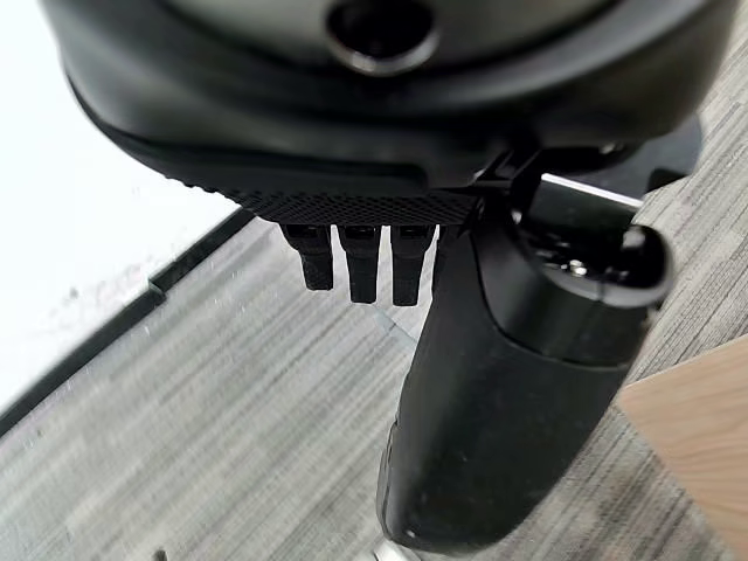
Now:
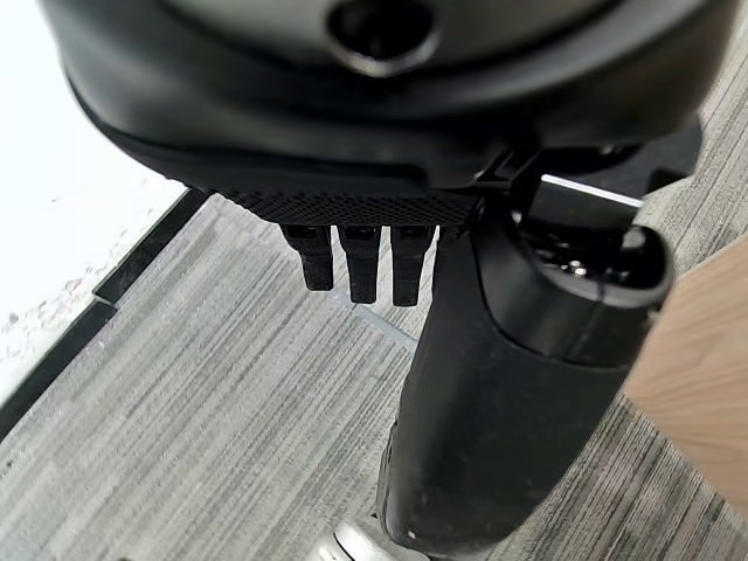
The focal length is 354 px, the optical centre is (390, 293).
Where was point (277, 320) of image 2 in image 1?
[316, 330]
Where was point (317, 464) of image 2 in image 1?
[338, 477]
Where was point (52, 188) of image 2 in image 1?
[135, 180]
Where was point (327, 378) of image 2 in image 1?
[358, 393]
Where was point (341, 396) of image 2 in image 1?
[369, 413]
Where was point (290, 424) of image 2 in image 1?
[316, 433]
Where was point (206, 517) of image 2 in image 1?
[224, 514]
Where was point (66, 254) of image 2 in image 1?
[133, 241]
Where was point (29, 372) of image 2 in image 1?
[75, 346]
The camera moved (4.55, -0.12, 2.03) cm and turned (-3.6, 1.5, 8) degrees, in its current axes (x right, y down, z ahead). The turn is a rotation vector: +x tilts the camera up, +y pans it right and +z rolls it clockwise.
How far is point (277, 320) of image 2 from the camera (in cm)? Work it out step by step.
In image 1: (316, 330)
Lens distortion: small
With the camera's turn undone = (316, 330) rotated by (3.6, -1.5, -8) degrees = (311, 318)
Shift in x = 311 - 277 = 34 px
Pixels from centre = 311 - 390 = -79 px
Depth = (focal length * move right - pixels from centre * move ahead) / shift = (354 * 4.55 - (-79) * 2.03) / 34 = (1610.7 - (-160.37)) / 34 = 1771.07 / 34 = 52.1 cm
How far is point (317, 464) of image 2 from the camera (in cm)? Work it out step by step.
In image 1: (338, 477)
Lens distortion: small
With the camera's turn undone = (338, 477) rotated by (3.6, -1.5, -8) degrees = (354, 456)
Shift in x = 354 - 317 = 37 px
Pixels from centre = 354 - 390 = -36 px
Depth = (focal length * move right - pixels from centre * move ahead) / shift = (354 * 4.55 - (-36) * 2.03) / 37 = (1610.7 - (-73.08)) / 37 = 1683.78 / 37 = 45.5 cm
